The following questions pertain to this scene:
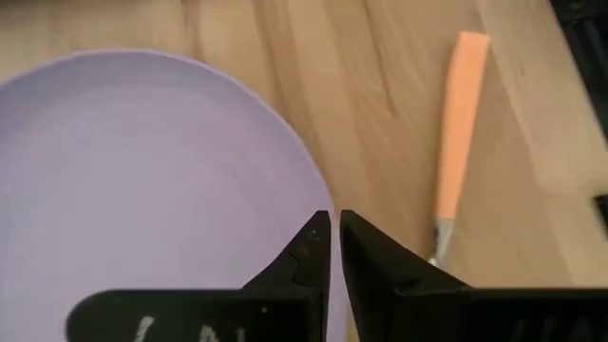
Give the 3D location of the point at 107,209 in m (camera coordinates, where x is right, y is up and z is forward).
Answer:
(-0.124, -0.022, 0.191)

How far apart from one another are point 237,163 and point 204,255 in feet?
0.191

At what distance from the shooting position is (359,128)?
0.626 feet

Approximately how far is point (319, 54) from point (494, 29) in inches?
4.47

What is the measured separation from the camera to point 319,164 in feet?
0.619

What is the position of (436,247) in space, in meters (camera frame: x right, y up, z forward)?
(0.075, -0.043, 0.177)

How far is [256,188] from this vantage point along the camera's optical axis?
7.39 inches

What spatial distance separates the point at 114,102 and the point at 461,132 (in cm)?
21.0

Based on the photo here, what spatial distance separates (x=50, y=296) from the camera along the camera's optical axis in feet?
0.598

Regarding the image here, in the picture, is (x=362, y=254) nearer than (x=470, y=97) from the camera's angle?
Yes

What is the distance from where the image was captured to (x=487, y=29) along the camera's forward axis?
19.7 centimetres

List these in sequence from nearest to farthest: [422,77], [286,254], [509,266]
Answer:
[286,254]
[509,266]
[422,77]

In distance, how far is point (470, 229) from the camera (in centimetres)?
17.8

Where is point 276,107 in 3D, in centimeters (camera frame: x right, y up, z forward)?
(-1.9, 4.2, 19.6)

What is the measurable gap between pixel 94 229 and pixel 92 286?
34mm

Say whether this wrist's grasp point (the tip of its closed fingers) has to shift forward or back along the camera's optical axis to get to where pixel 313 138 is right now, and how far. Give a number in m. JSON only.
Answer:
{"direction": "forward", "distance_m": 0.082}

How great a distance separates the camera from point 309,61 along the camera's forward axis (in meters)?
0.200

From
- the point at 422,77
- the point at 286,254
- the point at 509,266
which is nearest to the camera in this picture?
the point at 286,254

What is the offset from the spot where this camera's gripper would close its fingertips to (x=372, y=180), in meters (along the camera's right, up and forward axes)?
(0.030, 0.015, 0.076)

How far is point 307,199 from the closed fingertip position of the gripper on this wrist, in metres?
0.070

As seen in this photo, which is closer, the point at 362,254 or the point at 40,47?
the point at 362,254

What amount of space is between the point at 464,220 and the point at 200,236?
15.7cm

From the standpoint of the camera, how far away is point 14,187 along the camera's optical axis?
18.5 cm

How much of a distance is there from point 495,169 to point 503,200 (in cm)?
1.9

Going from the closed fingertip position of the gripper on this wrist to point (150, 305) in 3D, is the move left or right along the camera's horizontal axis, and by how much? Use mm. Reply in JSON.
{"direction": "left", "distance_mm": 28}

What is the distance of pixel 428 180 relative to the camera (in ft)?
0.603

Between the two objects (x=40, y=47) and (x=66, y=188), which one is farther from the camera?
(x=40, y=47)
